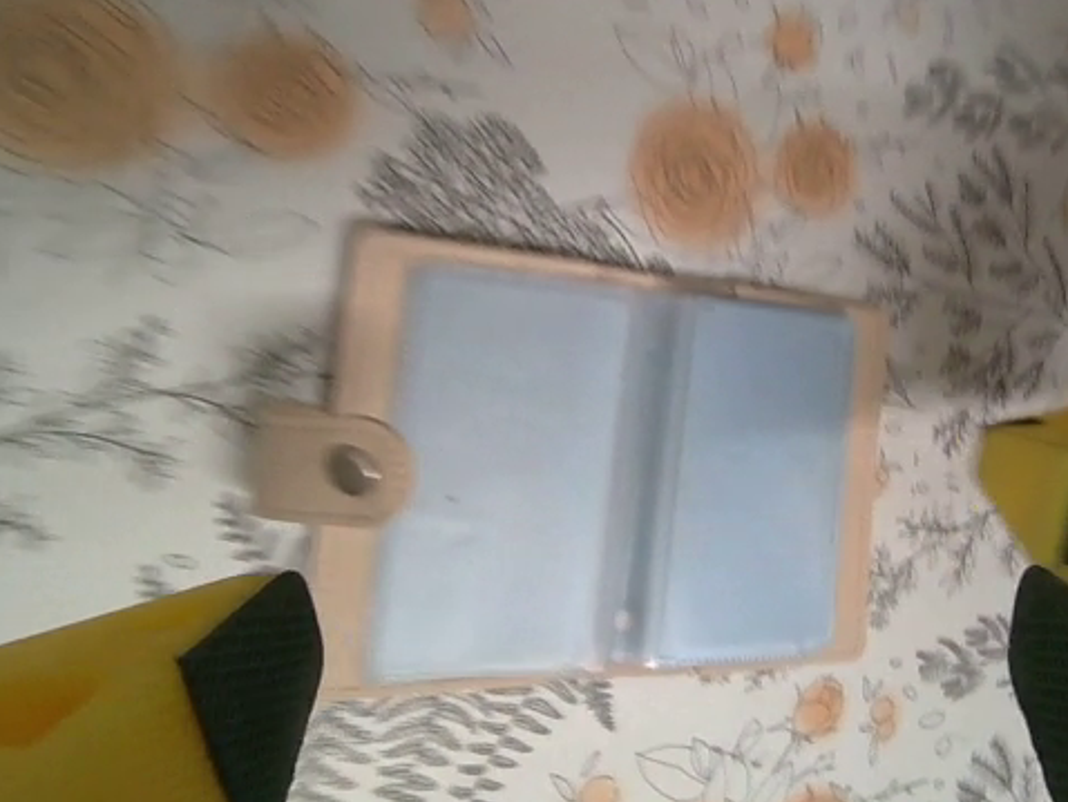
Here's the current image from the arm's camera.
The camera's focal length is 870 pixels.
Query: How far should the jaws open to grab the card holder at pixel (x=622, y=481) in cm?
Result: 10.3 cm
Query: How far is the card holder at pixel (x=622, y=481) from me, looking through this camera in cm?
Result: 22.0 cm
